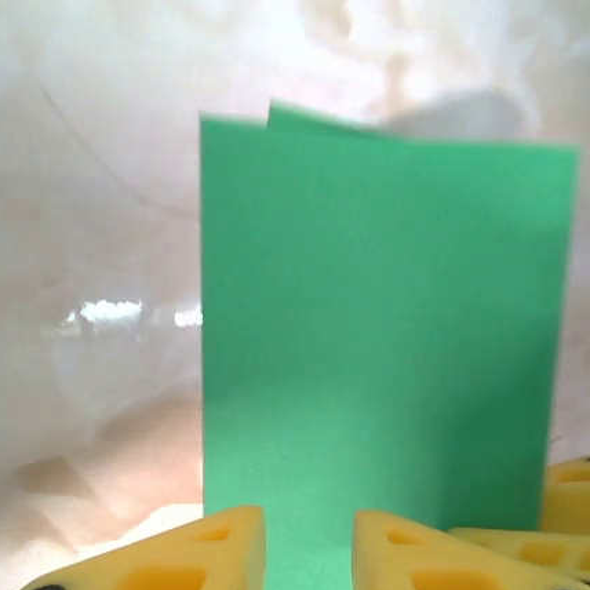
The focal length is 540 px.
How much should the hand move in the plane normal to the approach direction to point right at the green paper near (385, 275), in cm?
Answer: Right 1.6 centimeters, then up 3.0 centimeters.
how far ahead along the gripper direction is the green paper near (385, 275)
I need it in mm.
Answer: 47 millimeters.
